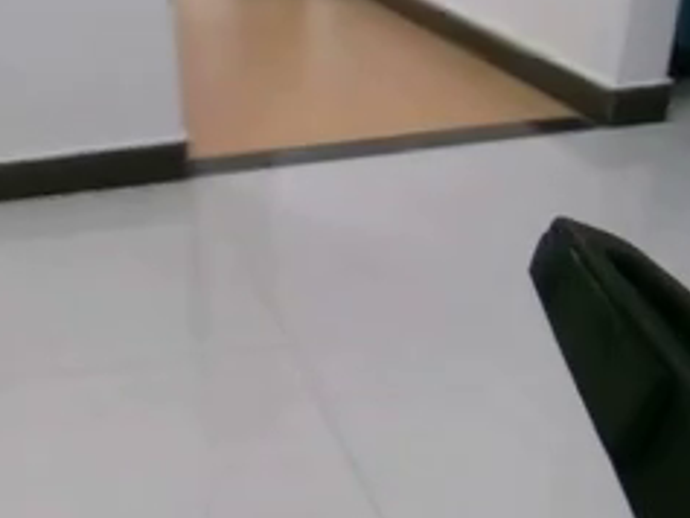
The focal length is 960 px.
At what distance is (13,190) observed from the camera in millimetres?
1652

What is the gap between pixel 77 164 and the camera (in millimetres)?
1733

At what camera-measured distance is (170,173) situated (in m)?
1.814

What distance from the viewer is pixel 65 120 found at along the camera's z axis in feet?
5.691

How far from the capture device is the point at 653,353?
0.384ft

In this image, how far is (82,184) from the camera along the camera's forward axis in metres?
1.739

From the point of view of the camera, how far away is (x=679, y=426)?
4.37 inches

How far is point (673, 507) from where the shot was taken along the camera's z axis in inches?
4.31

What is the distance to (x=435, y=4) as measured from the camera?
2.975 m

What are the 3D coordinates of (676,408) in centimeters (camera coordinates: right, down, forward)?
(3.5, 1.6, 11.2)
